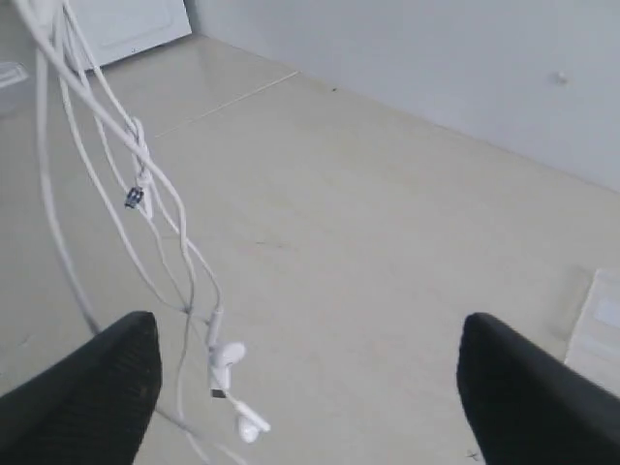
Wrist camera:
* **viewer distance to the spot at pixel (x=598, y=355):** 16.6 in.
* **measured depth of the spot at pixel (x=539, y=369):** 3.5 in.
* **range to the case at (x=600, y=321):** 17.6 in.
